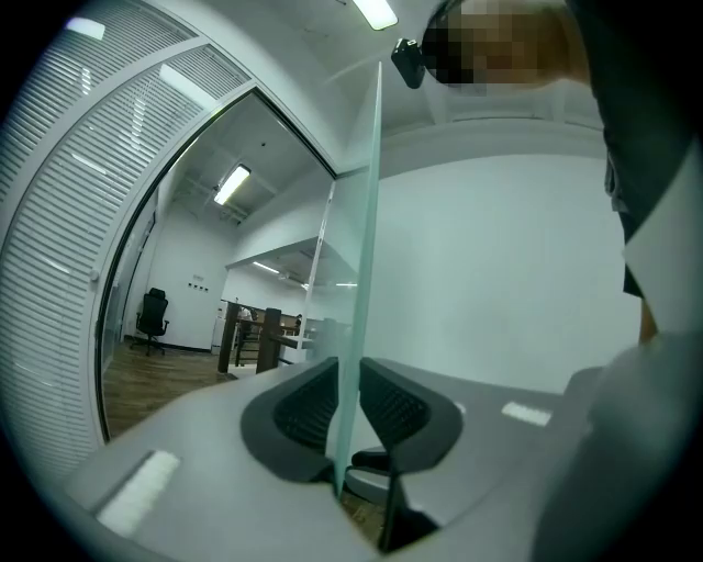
Is the point at (x=389, y=168) farther from the camera than the point at (x=380, y=195)?
yes

How far away from the viewer does the point at (x=467, y=324) sit? No need to be exact.
I'd say 26 inches.

Which object lies further away from the lens, the point at (x=212, y=289) or the point at (x=392, y=211)?
The point at (x=212, y=289) is further away.

whats closer to the camera the point at (x=428, y=137) or the point at (x=334, y=130)
The point at (x=334, y=130) sits closer.

